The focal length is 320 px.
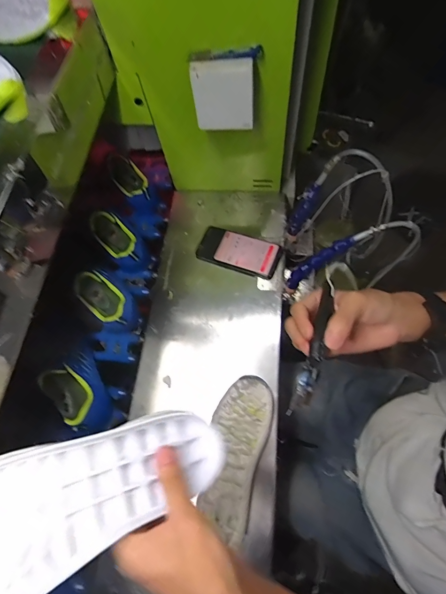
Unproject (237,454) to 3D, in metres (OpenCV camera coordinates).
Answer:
(0.021, 0.235, 0.485)

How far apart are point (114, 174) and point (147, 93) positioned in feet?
0.736

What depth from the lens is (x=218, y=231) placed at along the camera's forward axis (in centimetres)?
64.8

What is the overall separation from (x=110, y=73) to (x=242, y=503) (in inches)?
26.08

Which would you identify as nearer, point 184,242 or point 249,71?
point 249,71

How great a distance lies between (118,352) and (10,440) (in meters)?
0.215

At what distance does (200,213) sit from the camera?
689mm

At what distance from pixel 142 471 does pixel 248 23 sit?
75.9 cm

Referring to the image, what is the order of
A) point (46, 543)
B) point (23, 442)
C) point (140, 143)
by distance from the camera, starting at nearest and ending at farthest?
point (46, 543) < point (23, 442) < point (140, 143)

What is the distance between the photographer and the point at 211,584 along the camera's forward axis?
22.8cm

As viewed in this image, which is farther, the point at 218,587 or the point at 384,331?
the point at 384,331

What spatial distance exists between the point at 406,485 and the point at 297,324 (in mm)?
332

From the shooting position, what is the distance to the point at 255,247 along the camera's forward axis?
62.8 cm

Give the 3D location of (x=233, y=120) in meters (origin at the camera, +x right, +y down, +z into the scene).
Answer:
(0.015, -0.266, 0.488)

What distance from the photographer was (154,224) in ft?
2.386

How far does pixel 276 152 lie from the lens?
0.607m

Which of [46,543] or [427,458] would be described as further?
[427,458]

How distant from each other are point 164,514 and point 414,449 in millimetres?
403

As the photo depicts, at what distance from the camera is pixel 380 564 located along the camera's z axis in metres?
0.506

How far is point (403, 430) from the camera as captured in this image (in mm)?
511

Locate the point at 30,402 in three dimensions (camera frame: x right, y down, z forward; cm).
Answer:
(-33.1, 18.0, 55.0)

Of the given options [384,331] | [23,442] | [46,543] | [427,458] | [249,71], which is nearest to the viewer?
[46,543]

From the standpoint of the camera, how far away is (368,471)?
20.85 inches
